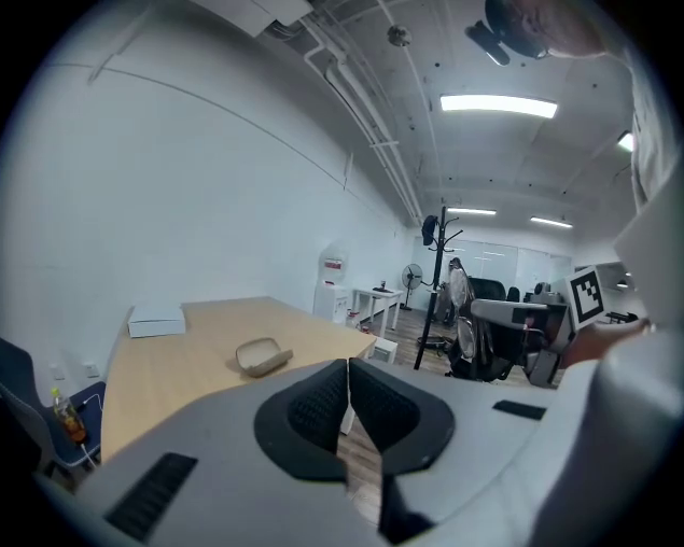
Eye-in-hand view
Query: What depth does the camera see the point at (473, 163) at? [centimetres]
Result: 258.4 centimetres
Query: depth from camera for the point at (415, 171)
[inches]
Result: 124.0 inches
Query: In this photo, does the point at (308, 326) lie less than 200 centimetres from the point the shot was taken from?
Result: Yep
